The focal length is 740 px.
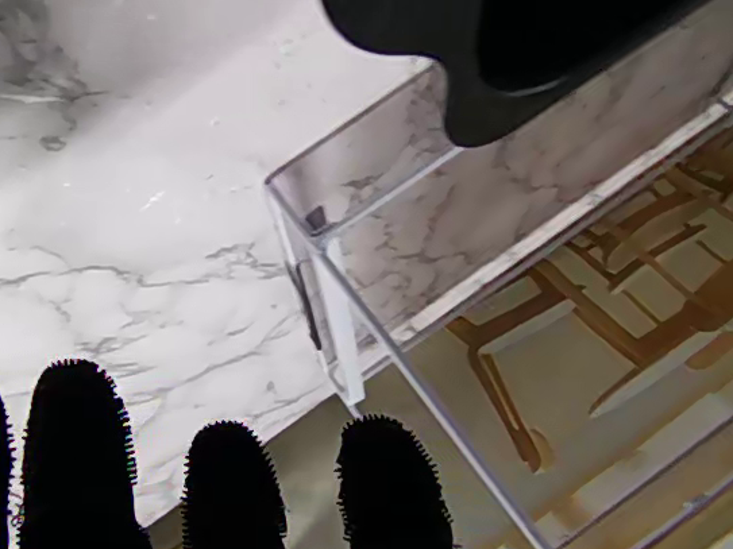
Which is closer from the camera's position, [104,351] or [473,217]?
[104,351]

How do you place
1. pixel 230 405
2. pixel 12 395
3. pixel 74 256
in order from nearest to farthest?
pixel 74 256 < pixel 12 395 < pixel 230 405

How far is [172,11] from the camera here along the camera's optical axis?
186mm

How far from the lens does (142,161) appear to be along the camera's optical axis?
0.222 meters

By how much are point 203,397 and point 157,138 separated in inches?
8.60

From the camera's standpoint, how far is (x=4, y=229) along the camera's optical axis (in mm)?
205

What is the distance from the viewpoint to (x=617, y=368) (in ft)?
2.737

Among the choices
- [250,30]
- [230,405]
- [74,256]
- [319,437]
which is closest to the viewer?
[250,30]

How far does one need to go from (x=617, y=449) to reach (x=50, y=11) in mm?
746

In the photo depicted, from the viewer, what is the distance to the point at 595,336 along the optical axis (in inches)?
33.68

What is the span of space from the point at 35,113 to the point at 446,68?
10.2 cm

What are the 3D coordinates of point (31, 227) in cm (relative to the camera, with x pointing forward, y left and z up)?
(21.2, 10.0, 1.4)

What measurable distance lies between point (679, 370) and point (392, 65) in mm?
663

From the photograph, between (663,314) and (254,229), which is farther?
(663,314)

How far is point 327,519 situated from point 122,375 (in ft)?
1.572

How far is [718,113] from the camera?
0.611m

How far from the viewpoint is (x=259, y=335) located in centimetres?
39.0

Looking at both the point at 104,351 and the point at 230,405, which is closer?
the point at 104,351

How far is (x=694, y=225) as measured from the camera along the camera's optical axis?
0.911m

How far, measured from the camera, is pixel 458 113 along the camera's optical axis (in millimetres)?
197

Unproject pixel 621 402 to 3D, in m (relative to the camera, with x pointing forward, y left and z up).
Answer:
(0.817, -0.268, -0.138)

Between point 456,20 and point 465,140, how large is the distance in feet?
0.174

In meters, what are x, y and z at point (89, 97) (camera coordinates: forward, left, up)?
(0.189, 0.073, 0.046)
